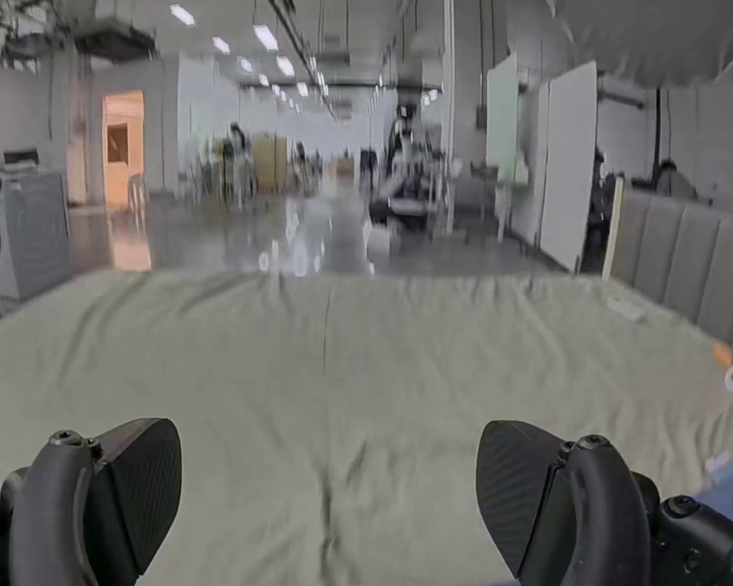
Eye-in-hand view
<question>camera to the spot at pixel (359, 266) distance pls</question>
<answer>118 inches</answer>
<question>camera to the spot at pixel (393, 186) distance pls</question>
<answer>167 inches</answer>
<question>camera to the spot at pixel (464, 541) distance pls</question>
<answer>14 inches</answer>
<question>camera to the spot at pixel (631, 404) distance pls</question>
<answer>22 inches</answer>
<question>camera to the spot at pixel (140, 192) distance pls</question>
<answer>218 inches</answer>
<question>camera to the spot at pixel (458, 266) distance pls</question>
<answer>121 inches</answer>
